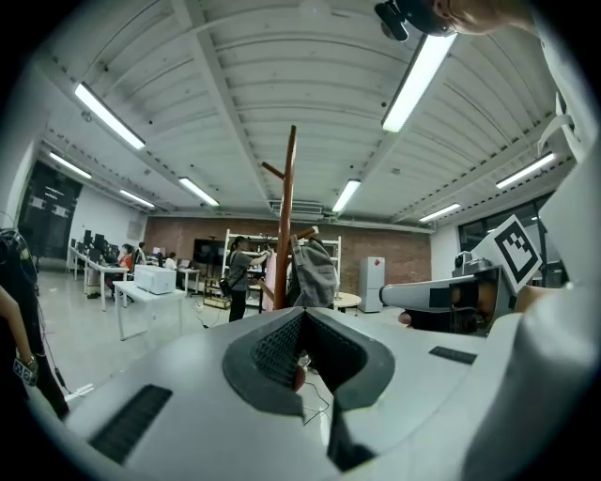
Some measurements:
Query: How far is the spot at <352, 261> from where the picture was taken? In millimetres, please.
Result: approximately 3871 millimetres
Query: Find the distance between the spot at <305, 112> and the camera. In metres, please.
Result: approximately 1.268 metres
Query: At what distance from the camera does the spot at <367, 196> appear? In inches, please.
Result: approximately 121.6 inches
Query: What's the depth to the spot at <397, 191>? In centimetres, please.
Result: approximately 265.9 centimetres
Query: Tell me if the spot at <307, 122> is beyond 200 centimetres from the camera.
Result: no
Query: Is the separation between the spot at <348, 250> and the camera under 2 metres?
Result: no
